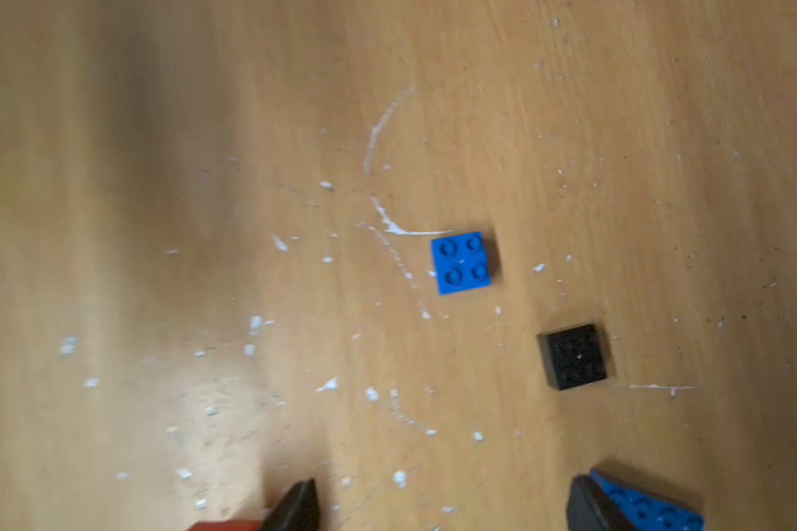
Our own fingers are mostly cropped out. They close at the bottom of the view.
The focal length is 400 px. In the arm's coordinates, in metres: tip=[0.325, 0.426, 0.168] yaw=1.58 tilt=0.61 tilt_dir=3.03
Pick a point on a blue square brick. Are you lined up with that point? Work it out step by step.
Blue square brick: pixel (459, 253)
Going straight down, the gripper lands at: (412, 398)
Gap right in the picture ≈ 0.026 m
Gap up in the picture ≈ 0.081 m
Picture right, in the arm's axes = (cos(yaw), sin(yaw)) = (cos(1.58), sin(1.58)) = (-0.009, 1.000)
Picture up, in the arm's axes = (-sin(yaw), cos(yaw)) = (-1.000, -0.009)
Move = gap right · picture right + gap up · picture up = 0.026 · (-0.009, 1.000) + 0.081 · (-1.000, -0.009) = (-0.081, 0.025) m
Target = tip + move = (0.325, 0.426) + (-0.081, 0.025) = (0.244, 0.451) m
Distance to move = √((-0.081)² + 0.025²) = 0.085 m
Lined up (within 0.02 m)? 0.085 ≥ 0.02, so no
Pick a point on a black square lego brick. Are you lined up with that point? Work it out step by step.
Black square lego brick: pixel (571, 348)
Going straight down, the gripper lands at: (412, 398)
Gap right in the picture ≈ 0.092 m
Gap up in the picture ≈ 0.030 m
Picture right, in the arm's axes = (cos(yaw), sin(yaw)) = (cos(1.58), sin(1.58)) = (-0.009, 1.000)
Picture up, in the arm's axes = (-sin(yaw), cos(yaw)) = (-1.000, -0.009)
Move = gap right · picture right + gap up · picture up = 0.092 · (-0.009, 1.000) + 0.030 · (-1.000, -0.009) = (-0.031, 0.092) m
Target = tip + move = (0.325, 0.426) + (-0.031, 0.092) = (0.294, 0.518) m
Distance to move = √((-0.031)² + 0.092²) = 0.097 m
Lined up (within 0.02 m)? 0.097 ≥ 0.02, so no
